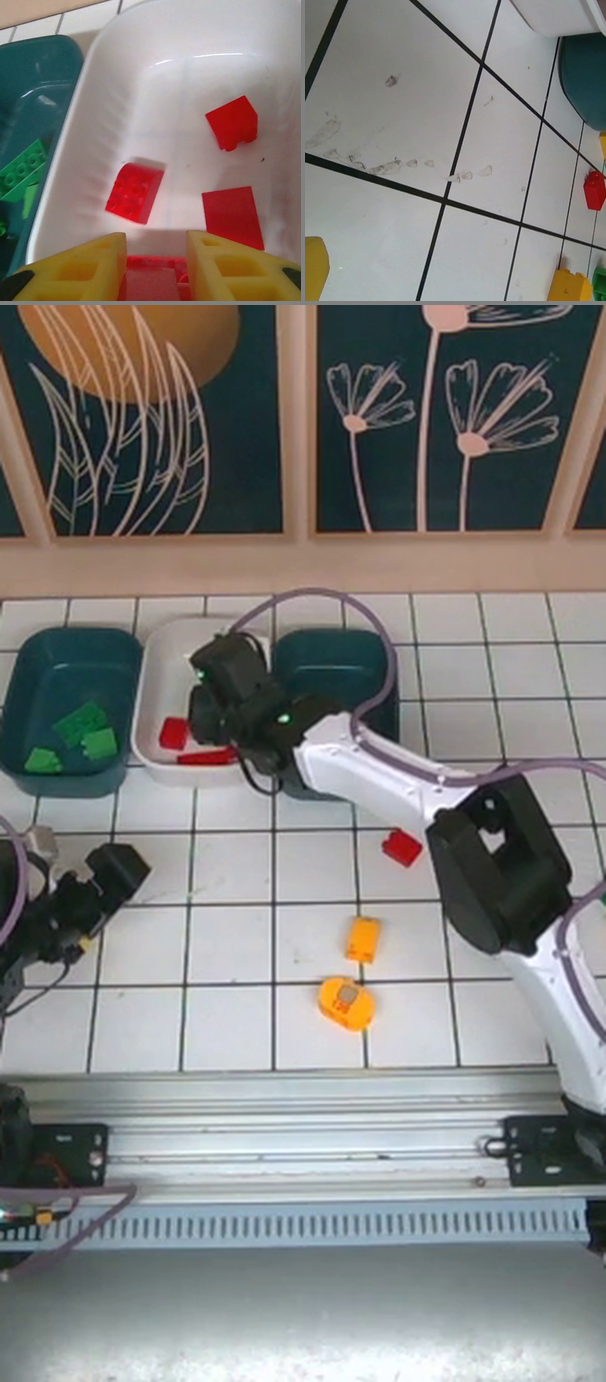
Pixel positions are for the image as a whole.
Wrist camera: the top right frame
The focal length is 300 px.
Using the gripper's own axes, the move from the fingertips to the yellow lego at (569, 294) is 0.098 metres to the right, 0.196 metres down and 0.131 metres forward.
